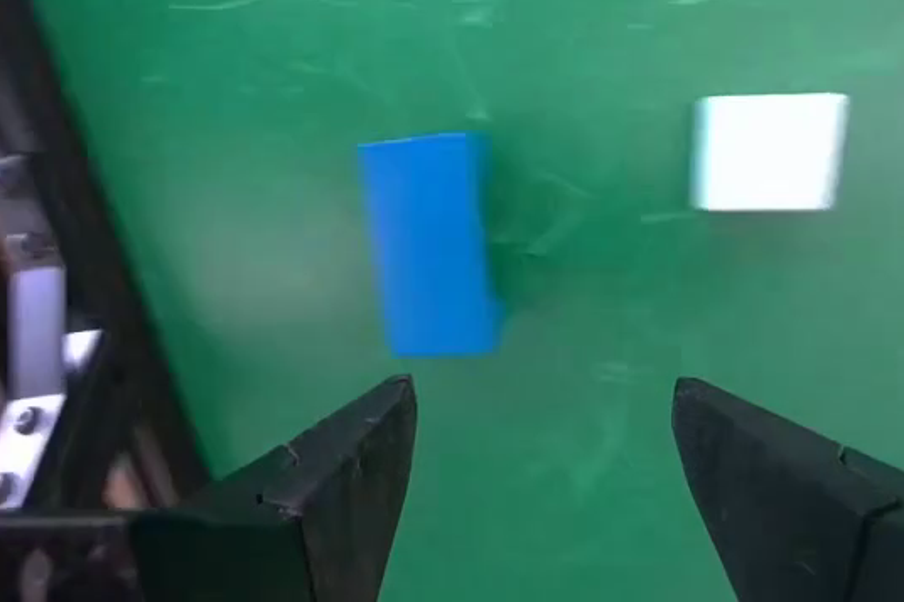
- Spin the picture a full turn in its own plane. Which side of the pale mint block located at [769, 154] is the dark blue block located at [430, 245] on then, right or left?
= left
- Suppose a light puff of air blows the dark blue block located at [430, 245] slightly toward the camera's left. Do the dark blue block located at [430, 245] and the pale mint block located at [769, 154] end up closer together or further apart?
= further apart
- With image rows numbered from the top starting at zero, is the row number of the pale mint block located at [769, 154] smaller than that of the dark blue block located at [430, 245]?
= yes
